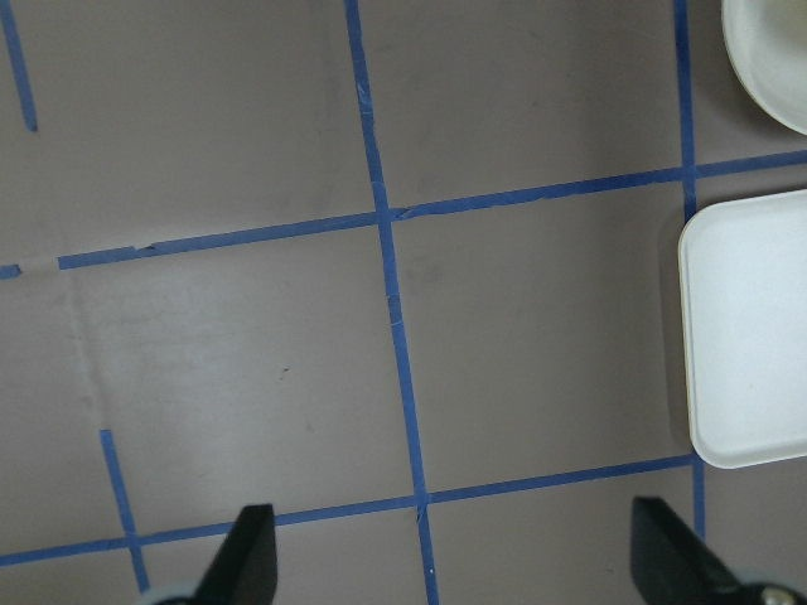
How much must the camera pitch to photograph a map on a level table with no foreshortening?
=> 12 degrees
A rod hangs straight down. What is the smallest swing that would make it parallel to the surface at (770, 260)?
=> 90 degrees
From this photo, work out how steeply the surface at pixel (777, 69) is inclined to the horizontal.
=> 4 degrees
